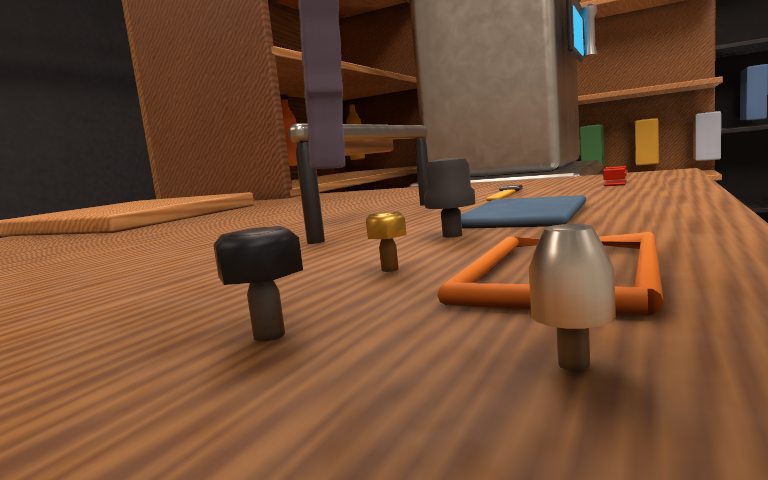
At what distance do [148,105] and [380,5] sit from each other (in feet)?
4.707

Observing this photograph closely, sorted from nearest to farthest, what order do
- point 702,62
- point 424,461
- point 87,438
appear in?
1. point 424,461
2. point 87,438
3. point 702,62

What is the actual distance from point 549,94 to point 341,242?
52.29 inches

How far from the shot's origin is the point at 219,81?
167.8cm

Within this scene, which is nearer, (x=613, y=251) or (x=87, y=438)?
(x=87, y=438)

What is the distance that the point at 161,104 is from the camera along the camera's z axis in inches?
71.64

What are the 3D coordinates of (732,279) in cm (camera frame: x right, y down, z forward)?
(23.2, 2.6, 33.7)

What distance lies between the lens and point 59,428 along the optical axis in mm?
224

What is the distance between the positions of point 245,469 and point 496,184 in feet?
4.052

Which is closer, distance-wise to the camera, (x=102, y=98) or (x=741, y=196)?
(x=741, y=196)

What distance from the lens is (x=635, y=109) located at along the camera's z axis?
3097 mm

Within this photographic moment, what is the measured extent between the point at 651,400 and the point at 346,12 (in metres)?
2.920

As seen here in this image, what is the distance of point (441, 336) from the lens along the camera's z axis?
28.8 centimetres

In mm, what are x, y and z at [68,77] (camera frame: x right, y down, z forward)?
(-3206, -1651, 5145)

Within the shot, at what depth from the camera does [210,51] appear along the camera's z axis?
1.671 metres

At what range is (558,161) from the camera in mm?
1762

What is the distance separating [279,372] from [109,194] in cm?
604.9

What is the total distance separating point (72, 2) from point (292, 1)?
4.037 metres

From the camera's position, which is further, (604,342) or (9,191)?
(9,191)

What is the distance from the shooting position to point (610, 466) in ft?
0.528

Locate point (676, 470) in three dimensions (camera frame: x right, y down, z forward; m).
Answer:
(0.090, 0.071, 0.156)

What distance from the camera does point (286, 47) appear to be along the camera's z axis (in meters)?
2.585

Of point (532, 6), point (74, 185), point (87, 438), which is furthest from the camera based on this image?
point (74, 185)
